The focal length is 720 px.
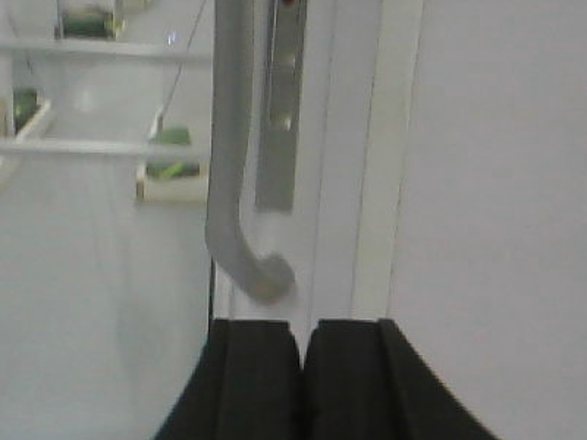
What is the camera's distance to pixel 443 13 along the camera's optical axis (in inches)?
19.28

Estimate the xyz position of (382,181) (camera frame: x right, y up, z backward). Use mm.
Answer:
(66, 29, -532)

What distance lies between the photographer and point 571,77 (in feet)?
1.712

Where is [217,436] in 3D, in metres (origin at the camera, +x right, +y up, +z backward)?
(-0.009, -0.026, -0.091)

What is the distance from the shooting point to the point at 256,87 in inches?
18.89

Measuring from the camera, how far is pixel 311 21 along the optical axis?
1.568ft

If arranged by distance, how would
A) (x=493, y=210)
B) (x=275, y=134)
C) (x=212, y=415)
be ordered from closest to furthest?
1. (x=212, y=415)
2. (x=275, y=134)
3. (x=493, y=210)

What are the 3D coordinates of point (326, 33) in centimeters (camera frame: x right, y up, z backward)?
(2.2, 12.6, -48.2)

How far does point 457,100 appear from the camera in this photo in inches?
20.32

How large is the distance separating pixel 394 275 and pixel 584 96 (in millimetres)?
194

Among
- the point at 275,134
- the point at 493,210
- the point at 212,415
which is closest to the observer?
the point at 212,415

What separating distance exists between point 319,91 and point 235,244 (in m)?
0.120

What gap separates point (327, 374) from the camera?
103 mm

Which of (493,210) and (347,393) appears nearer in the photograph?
(347,393)

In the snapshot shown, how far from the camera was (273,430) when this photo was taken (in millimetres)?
92

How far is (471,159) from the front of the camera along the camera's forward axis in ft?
1.759

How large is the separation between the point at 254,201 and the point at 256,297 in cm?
7.1

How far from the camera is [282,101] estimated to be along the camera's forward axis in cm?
48.2

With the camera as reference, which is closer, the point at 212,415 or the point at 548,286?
the point at 212,415

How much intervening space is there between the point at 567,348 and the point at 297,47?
1.133 feet

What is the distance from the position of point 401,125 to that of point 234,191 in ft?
0.433

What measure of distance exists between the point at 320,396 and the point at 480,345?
0.530 m

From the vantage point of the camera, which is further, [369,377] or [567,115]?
[567,115]
